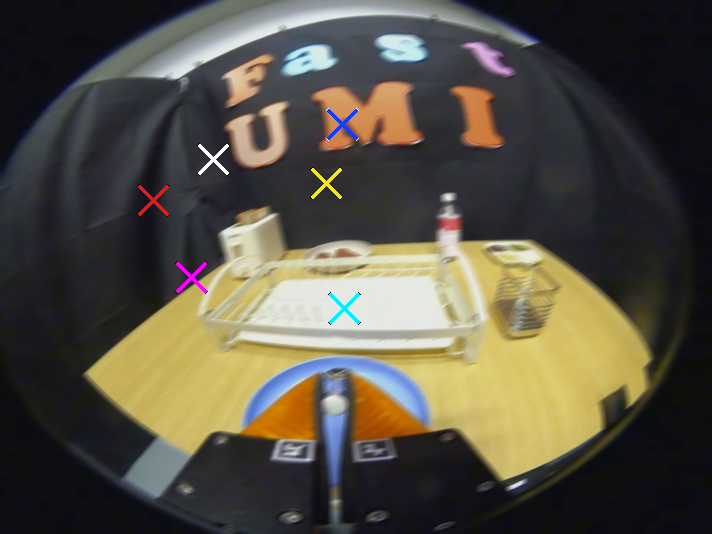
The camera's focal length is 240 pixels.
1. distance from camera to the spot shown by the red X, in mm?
649 mm.
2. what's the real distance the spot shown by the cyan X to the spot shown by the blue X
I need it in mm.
685 mm.
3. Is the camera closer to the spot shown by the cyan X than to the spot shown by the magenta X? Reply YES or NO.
YES.
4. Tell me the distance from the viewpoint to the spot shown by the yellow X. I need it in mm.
796 mm.
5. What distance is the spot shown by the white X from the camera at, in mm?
765 mm.
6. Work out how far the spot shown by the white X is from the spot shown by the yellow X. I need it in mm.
491 mm.
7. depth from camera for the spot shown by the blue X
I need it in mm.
689 mm.
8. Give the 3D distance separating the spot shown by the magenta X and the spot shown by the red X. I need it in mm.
404 mm.
